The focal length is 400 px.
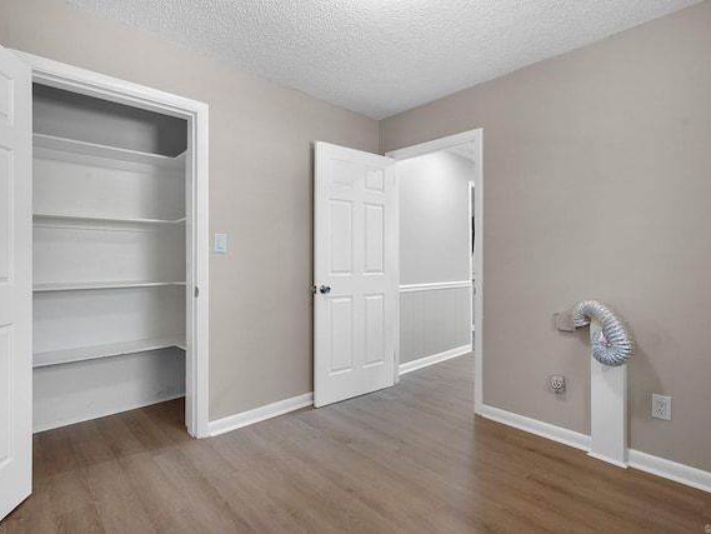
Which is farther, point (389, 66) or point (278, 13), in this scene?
point (389, 66)

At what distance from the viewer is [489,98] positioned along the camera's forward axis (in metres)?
2.98

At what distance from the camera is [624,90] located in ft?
7.70

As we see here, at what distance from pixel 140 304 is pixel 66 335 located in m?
0.51

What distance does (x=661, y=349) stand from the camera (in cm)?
222

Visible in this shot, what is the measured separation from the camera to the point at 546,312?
2.68 meters

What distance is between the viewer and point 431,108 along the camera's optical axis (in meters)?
3.37

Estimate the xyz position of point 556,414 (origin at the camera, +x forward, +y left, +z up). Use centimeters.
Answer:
(263, -132, -96)

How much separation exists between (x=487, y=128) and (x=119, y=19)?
2453 mm

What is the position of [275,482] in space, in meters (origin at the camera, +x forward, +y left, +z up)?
(2.09, 0.42, -1.12)

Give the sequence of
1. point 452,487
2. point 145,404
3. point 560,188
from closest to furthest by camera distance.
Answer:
point 452,487 → point 560,188 → point 145,404

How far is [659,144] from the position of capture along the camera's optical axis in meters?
2.23

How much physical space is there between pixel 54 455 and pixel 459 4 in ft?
11.2

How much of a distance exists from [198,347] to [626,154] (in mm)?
2872

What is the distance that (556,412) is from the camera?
263 centimetres

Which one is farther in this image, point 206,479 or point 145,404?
point 145,404

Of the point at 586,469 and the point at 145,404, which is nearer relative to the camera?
the point at 586,469

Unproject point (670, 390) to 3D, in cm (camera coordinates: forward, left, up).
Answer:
(218, -171, -67)

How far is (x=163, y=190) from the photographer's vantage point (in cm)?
328

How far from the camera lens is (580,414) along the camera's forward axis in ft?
8.25

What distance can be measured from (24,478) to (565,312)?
10.1 feet

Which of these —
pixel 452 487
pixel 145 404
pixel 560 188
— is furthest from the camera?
pixel 145 404

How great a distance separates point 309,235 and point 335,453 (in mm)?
1637
